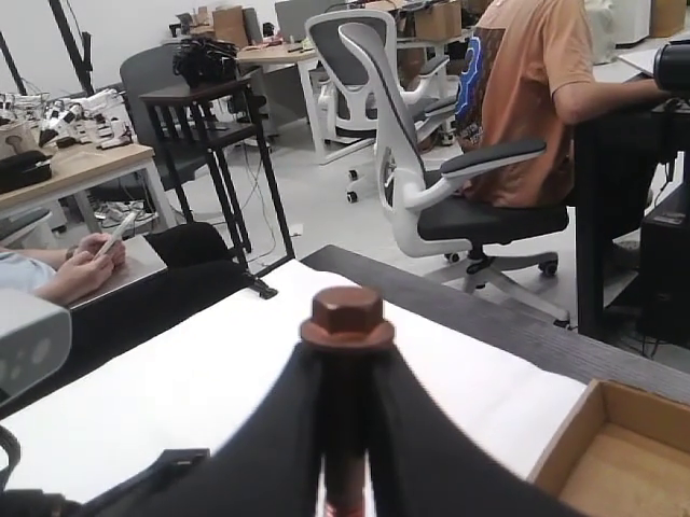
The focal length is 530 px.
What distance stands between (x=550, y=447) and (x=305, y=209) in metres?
2.69

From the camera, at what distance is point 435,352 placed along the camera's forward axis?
1.848 ft

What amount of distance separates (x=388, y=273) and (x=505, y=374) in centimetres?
25.3

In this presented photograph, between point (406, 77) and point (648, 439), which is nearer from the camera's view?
point (648, 439)

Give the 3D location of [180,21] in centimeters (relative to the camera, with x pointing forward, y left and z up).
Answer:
(463.2, 143.2, 186.3)

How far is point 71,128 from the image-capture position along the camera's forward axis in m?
1.82

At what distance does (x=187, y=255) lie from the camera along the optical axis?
4.621ft

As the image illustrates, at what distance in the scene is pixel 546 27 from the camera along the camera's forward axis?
1.27m

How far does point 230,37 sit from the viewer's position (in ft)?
15.30

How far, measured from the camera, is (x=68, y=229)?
329.9cm

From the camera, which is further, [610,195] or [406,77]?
[406,77]

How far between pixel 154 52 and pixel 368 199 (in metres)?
1.39

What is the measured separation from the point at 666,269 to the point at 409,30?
2.48m

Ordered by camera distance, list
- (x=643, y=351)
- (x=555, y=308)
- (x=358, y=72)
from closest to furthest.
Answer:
(x=643, y=351)
(x=555, y=308)
(x=358, y=72)

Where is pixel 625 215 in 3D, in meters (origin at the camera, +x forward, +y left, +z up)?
(1.684, -0.887, 0.060)

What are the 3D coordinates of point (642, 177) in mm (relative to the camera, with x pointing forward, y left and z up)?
(1640, -913, 178)

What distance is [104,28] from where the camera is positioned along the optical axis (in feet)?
13.63

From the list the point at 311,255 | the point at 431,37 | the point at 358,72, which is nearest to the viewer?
the point at 311,255

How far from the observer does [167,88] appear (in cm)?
218.9

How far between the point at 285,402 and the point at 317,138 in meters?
3.77

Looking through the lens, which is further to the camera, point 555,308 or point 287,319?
point 555,308

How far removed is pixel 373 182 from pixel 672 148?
7.020 feet

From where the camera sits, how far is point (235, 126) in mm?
2181
